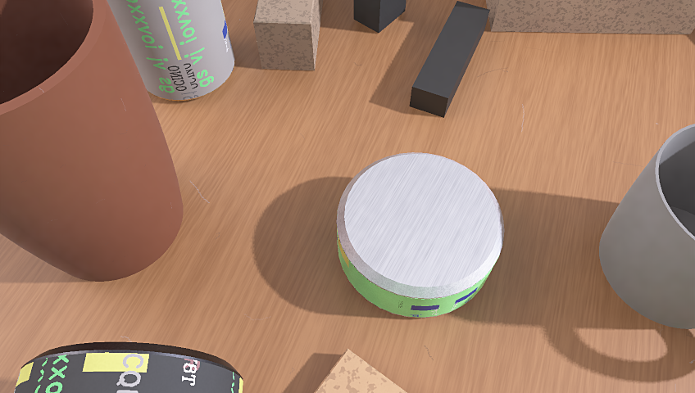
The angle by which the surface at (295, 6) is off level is 0 deg.
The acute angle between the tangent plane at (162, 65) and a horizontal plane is 90 deg.
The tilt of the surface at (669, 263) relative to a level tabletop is 88 deg.
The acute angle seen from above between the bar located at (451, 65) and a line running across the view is 66 deg.
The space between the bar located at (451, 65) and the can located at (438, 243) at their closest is 5.5 centimetres.
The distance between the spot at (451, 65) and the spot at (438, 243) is 14.0 centimetres.
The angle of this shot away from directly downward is 32 deg.
